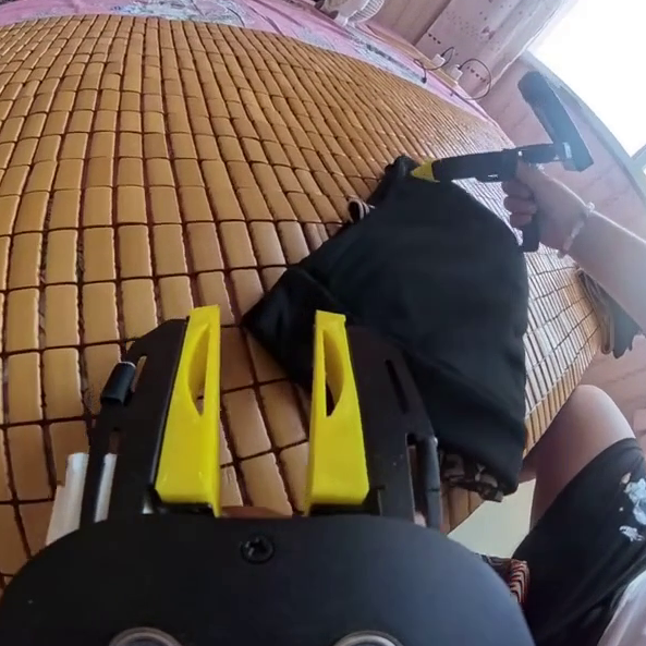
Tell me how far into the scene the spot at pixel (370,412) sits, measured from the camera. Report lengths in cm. 8.3cm or so.
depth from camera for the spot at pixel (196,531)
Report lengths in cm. The depth is 4.7cm.
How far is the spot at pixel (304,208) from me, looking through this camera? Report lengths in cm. Depth: 26.7cm.
